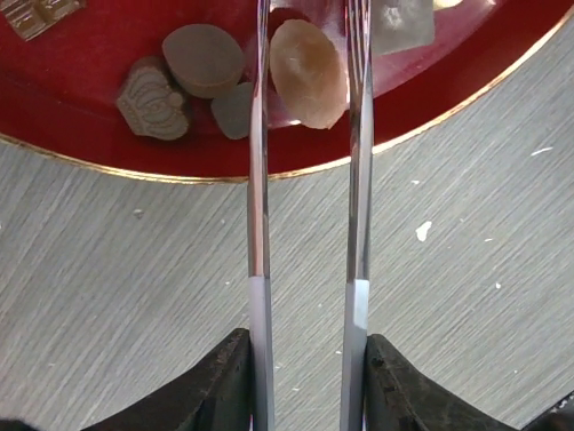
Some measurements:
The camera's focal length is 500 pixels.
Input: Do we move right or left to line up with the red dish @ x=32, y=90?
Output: left
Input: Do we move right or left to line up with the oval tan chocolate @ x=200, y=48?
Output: left
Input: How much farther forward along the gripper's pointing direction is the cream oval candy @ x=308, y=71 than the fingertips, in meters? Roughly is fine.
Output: 0.08
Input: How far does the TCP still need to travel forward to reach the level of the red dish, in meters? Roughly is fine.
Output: 0.08
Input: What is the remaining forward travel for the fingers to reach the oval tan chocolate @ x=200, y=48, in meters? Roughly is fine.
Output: 0.08
